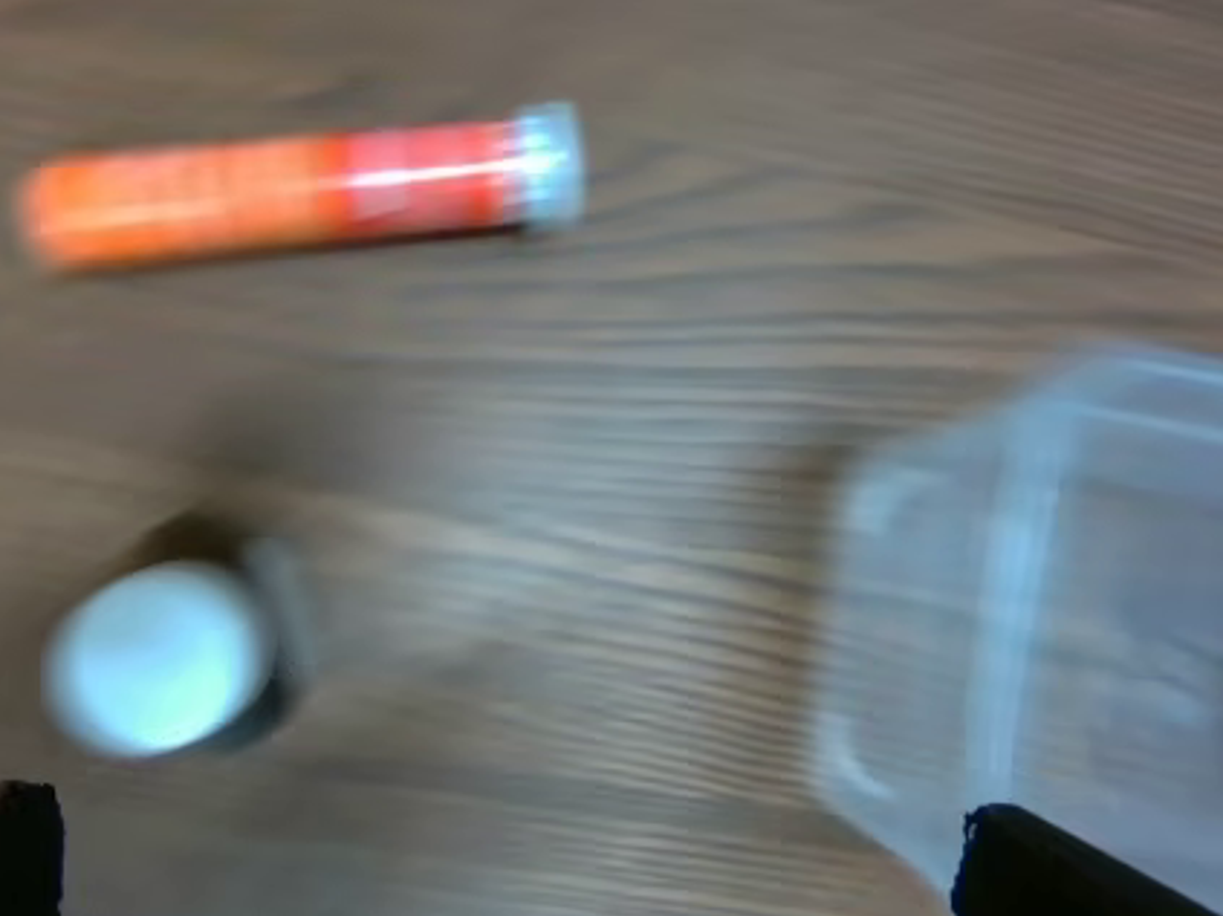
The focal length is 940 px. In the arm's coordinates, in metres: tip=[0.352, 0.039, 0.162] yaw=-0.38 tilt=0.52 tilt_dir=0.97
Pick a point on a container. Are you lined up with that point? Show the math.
Container: pixel (1053, 677)
Going straight down, the gripper lands at: (426, 658)
Offset right in the picture ≈ 0.195 m
Offset up in the picture ≈ -0.006 m
Picture right, in the arm's axes = (cos(yaw), sin(yaw)) = (cos(-0.38), sin(-0.38)) = (0.929, -0.371)
Picture up, in the arm's axes = (-sin(yaw), cos(yaw)) = (0.371, 0.929)
Move = offset right · picture right + offset up · picture up = 0.195 · (0.929, -0.371) + (-0.006) · (0.371, 0.929) = (0.179, -0.078) m
Goal = tip + move = (0.352, 0.039) + (0.179, -0.078) = (0.531, -0.039) m
Distance to move = √(0.179² + (-0.078)²) = 0.195 m
Lined up (within 0.02 m)? 0.195 ≥ 0.02, so no
